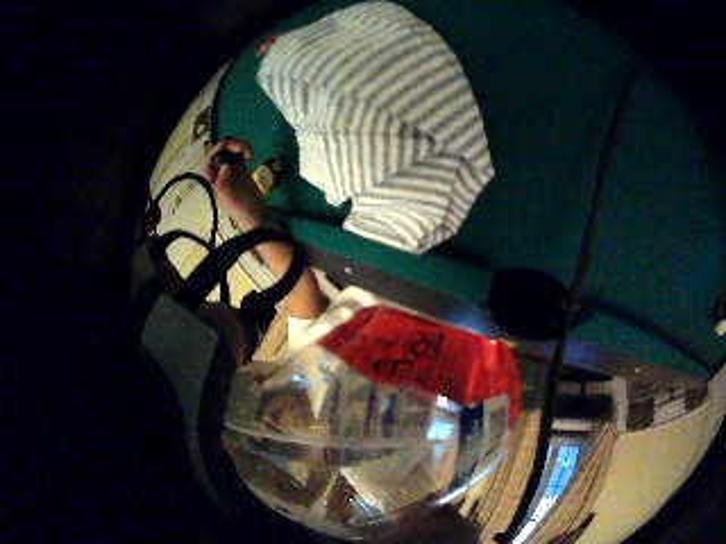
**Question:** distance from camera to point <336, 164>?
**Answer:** Roughly 14.8cm from the viewpoint.

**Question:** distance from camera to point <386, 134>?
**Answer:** Roughly 11.4cm from the viewpoint.

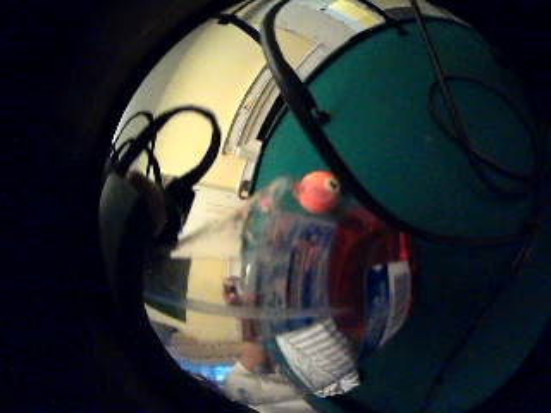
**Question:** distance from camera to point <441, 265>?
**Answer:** Roughly 9.1cm from the viewpoint.

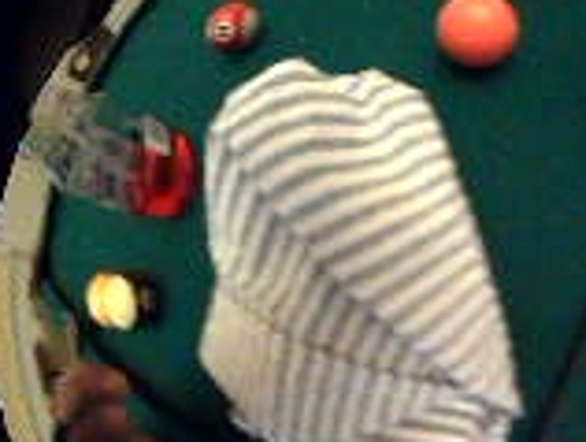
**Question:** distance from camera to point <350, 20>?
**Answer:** Roughly 26.3cm from the viewpoint.

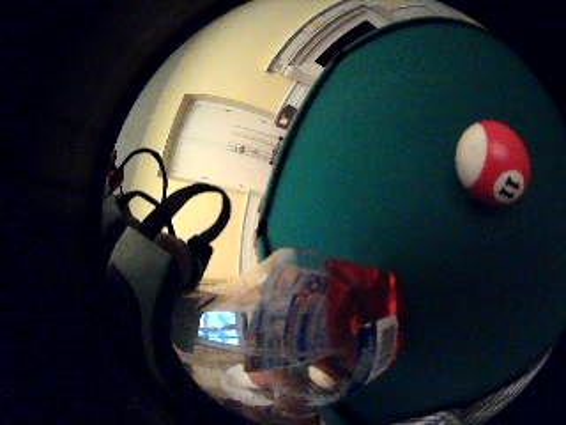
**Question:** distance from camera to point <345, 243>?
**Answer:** Roughly 21.2cm from the viewpoint.

